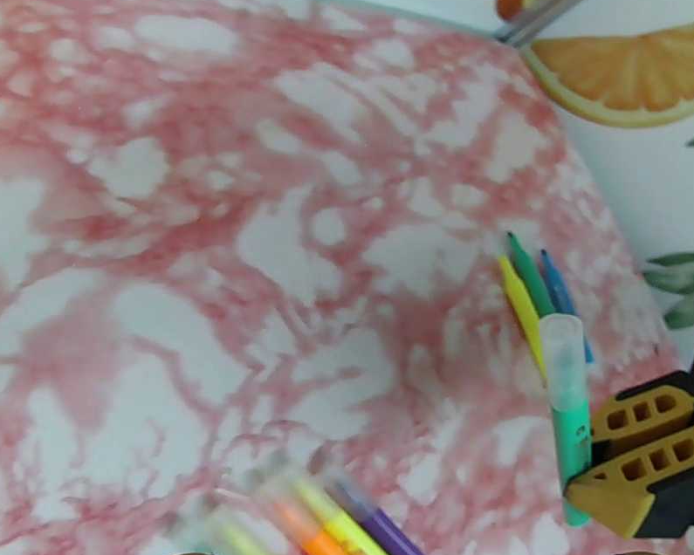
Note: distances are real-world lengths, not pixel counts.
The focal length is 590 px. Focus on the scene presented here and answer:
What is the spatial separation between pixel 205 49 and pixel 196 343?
219mm

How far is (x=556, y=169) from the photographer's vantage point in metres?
0.657

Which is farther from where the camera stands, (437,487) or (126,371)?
(437,487)

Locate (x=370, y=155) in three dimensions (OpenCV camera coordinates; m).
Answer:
(0.017, -0.094, 0.451)

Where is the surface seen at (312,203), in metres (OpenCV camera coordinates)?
(-0.023, -0.049, 0.391)

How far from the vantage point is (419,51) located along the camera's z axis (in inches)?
22.73

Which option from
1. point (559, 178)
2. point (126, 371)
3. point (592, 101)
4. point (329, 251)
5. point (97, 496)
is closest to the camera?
point (97, 496)

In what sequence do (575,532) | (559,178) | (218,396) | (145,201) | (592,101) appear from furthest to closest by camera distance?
(592,101), (559,178), (575,532), (145,201), (218,396)

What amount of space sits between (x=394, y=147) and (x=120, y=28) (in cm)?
23.9

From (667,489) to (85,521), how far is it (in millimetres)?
246

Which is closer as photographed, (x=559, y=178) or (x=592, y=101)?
(x=559, y=178)

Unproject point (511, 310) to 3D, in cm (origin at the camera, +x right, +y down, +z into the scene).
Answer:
(13.5, 2.7, 47.7)

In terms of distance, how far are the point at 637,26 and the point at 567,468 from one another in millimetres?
674

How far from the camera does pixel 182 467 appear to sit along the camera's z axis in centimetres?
26.4

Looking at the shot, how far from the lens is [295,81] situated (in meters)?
0.436

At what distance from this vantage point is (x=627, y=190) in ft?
2.388

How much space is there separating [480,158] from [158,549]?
17.79 inches

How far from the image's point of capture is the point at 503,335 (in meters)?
0.454

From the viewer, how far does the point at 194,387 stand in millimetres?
286

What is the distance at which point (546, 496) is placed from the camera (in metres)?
0.406

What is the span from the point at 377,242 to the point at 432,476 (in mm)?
162

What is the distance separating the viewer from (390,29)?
0.563 m

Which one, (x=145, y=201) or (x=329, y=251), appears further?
(x=329, y=251)
